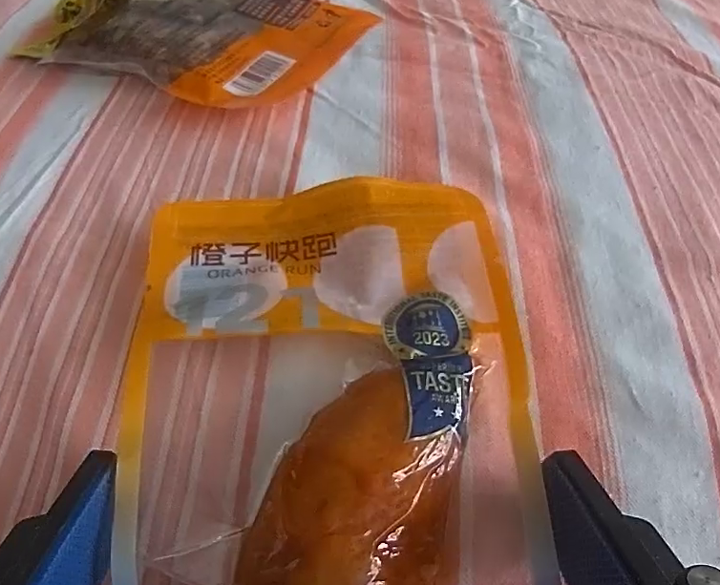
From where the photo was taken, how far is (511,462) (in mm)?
118

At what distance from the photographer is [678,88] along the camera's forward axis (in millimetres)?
214

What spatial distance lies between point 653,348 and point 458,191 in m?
0.068

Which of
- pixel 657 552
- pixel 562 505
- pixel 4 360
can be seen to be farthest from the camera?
pixel 4 360

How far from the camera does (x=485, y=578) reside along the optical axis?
0.337ft

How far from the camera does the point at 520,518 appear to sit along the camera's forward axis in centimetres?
11.0

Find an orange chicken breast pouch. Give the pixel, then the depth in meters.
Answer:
(344, 500), 0.096 meters

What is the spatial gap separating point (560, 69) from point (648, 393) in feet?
0.476

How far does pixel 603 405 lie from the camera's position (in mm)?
126

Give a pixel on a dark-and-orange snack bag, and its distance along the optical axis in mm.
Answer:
[220, 42], 212 mm

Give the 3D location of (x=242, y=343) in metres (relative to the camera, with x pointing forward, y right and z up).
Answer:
(0.136, -0.028, -0.012)

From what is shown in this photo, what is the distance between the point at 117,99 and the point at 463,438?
0.585 feet

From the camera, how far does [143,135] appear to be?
0.620 feet

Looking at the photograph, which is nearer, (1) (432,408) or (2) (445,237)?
(1) (432,408)

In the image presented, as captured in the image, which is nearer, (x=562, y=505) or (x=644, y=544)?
(x=644, y=544)

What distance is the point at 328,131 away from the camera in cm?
18.8

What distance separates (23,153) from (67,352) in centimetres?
9.9

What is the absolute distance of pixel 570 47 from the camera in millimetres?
229

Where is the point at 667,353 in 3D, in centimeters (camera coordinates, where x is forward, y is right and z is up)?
(13.4, 7.8, -1.5)
